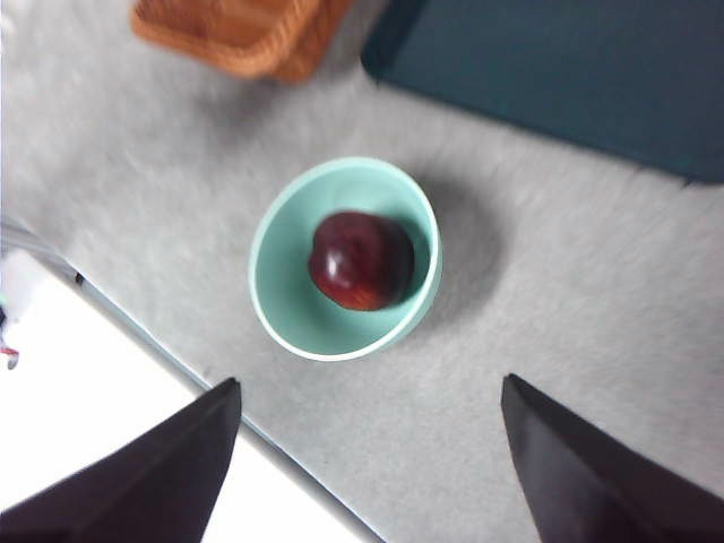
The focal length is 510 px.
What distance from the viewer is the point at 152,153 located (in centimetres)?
47.0

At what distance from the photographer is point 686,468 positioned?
242mm

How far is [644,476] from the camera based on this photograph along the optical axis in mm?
77

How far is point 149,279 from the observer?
0.426 m

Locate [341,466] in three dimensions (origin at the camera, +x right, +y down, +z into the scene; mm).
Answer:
(-18, 121, 314)

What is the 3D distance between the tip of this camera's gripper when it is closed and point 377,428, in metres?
0.200

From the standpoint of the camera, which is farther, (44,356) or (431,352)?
(44,356)

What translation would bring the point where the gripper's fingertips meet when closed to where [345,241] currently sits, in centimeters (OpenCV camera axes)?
(-1.5, -4.6, 16.2)

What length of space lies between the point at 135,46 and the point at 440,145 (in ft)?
1.217

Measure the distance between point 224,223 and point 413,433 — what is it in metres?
0.223

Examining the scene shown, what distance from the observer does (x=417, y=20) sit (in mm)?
380

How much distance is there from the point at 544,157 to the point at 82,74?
1.661 ft

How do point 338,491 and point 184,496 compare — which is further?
point 338,491

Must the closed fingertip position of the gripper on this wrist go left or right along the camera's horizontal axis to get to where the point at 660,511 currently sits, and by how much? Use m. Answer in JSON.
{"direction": "right", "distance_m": 0.038}

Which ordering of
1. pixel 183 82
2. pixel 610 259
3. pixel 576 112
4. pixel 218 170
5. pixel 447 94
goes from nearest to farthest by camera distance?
pixel 610 259 → pixel 576 112 → pixel 447 94 → pixel 218 170 → pixel 183 82

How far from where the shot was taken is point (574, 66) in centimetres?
31.8

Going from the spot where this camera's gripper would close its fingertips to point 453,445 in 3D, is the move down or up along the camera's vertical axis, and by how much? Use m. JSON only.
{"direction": "down", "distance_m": 0.070}

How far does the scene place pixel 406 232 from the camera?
1.068 feet

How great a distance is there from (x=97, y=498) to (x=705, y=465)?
26.3 centimetres

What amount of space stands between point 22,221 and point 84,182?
0.299ft

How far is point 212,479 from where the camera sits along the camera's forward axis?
105 millimetres

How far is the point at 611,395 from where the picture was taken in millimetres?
263

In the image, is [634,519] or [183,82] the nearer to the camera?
[634,519]

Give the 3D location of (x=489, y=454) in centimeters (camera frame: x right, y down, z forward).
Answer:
(6.5, 10.1, 28.0)

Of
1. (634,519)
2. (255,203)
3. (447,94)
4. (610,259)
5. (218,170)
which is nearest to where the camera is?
(634,519)

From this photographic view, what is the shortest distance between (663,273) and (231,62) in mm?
307

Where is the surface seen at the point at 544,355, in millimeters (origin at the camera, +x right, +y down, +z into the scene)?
(96, 47, 282)
